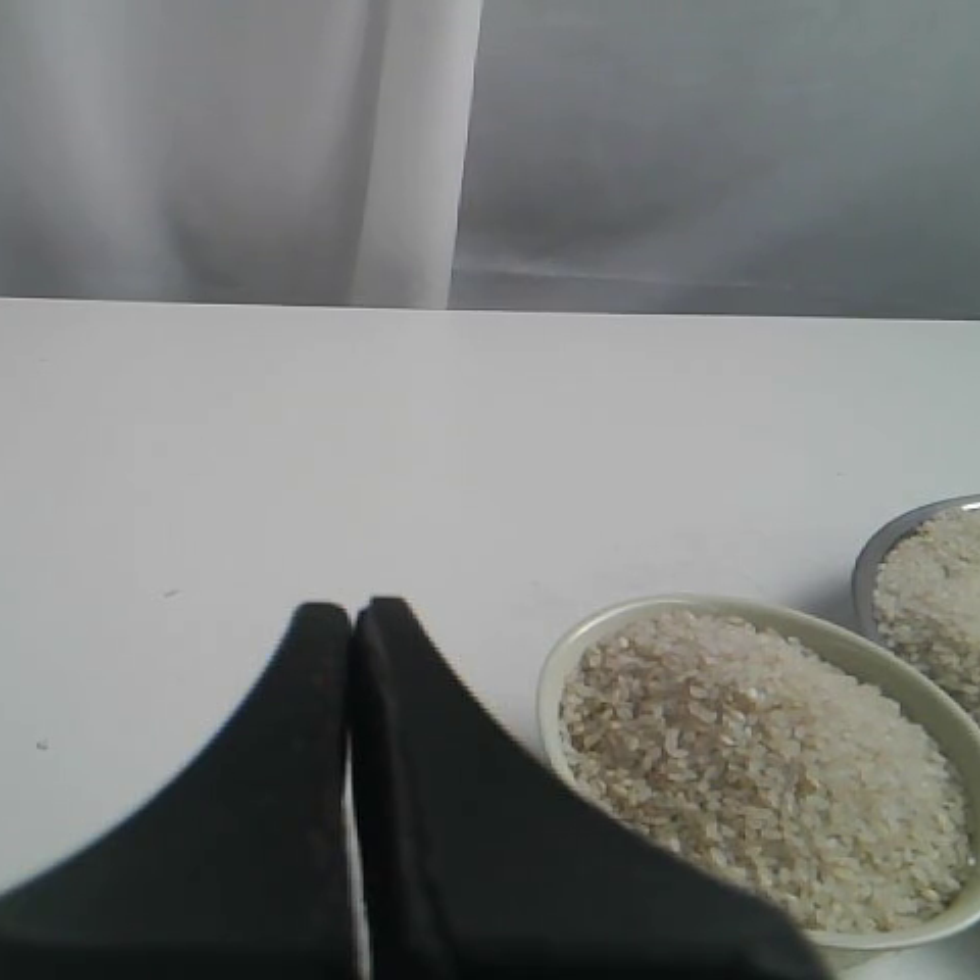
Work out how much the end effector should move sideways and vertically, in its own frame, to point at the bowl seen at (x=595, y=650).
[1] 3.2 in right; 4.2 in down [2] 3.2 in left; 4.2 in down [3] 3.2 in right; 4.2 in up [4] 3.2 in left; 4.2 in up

1

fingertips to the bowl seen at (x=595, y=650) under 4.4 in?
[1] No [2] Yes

1

